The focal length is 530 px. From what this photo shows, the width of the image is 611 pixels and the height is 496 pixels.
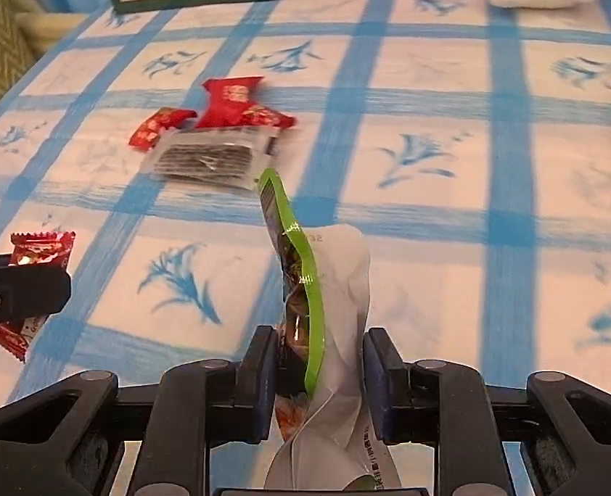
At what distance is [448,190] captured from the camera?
1.040 ft

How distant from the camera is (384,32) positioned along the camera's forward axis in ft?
1.466

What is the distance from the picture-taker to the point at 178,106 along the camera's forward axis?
42.0 centimetres

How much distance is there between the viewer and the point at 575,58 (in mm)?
383

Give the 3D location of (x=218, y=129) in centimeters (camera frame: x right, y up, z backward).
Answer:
(-6.0, 8.0, -36.1)

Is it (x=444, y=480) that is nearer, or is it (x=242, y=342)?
(x=444, y=480)

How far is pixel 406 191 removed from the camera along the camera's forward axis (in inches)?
12.67

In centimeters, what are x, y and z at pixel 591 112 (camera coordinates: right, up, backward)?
(20.2, 9.4, -33.8)

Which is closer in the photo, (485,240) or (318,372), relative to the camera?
(318,372)

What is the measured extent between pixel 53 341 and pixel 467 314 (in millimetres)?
230

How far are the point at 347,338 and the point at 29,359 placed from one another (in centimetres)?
22.9

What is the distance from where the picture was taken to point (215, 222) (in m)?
0.332

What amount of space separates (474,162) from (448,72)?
103 millimetres

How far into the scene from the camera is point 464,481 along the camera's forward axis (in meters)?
0.063

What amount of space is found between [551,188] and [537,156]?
0.030 m

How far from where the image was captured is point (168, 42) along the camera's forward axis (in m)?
0.502

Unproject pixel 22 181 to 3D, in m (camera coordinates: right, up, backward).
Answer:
(-0.230, 0.051, -0.396)

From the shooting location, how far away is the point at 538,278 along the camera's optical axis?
266 millimetres

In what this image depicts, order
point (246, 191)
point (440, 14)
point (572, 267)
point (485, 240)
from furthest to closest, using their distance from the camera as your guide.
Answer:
point (440, 14) → point (246, 191) → point (485, 240) → point (572, 267)

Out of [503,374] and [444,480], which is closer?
[444,480]

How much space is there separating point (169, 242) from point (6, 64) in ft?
3.491

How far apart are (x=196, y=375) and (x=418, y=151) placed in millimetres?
279

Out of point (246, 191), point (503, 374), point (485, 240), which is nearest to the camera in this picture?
point (503, 374)
